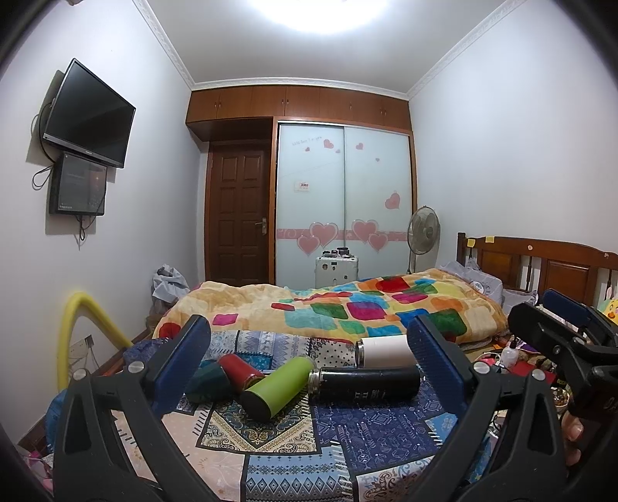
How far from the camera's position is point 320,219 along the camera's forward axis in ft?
7.745

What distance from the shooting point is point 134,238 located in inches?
55.82

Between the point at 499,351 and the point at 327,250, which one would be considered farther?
the point at 327,250

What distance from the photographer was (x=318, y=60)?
5.850 ft

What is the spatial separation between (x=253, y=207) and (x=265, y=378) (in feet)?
8.788

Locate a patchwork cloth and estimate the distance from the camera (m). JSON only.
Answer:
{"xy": [371, 433], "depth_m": 0.280}

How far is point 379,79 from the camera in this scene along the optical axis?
2.046 metres

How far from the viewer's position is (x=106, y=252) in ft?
3.491

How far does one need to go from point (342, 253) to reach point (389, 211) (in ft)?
2.448

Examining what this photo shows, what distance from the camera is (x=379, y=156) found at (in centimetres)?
234.9

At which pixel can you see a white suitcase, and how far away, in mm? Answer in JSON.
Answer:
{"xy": [336, 270], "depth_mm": 1997}

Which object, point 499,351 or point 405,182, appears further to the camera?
point 405,182

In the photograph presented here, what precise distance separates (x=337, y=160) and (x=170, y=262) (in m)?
1.967

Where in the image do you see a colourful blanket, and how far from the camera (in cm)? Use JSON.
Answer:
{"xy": [348, 305], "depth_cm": 99.6}

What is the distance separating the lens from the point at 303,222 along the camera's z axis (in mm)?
2351

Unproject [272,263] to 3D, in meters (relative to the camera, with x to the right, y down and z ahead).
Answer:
(-0.363, 0.139, 2.314)

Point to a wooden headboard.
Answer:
(545, 267)

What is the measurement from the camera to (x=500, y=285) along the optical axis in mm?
1007

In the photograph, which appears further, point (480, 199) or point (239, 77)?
point (239, 77)

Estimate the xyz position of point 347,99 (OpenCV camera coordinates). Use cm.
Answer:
(42.0, -165.5, 224.2)

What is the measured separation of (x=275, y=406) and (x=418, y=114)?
2828 millimetres

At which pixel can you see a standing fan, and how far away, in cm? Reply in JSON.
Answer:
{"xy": [423, 232], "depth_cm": 189.1}

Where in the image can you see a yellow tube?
[65,328]
